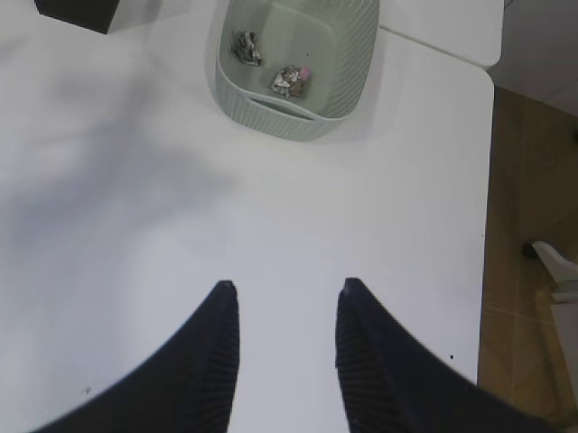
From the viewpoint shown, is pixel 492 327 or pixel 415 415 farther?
pixel 492 327

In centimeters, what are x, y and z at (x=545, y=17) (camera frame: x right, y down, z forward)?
(71.0, -50.7, 124.4)

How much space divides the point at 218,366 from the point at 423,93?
0.554m

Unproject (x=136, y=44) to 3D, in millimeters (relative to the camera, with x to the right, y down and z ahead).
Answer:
(-172, -172, 497)

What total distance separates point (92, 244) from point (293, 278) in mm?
201

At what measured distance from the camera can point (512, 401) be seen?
1.241 meters

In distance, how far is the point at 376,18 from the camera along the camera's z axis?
48.3cm

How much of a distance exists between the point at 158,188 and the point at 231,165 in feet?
0.266

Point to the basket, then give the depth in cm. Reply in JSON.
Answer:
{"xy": [272, 116], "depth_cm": 44.4}

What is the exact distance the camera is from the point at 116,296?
42.0 cm

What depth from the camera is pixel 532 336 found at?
1.310m

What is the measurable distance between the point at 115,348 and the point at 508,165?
138.7 cm

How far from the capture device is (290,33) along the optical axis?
21.68 inches

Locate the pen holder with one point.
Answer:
(77, 12)

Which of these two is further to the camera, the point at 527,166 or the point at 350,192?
the point at 527,166

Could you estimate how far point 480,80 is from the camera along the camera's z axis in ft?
2.010

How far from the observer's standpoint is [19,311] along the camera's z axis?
15.60 inches

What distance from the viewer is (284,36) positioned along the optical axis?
54.7 centimetres

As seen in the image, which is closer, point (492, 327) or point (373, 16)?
point (373, 16)
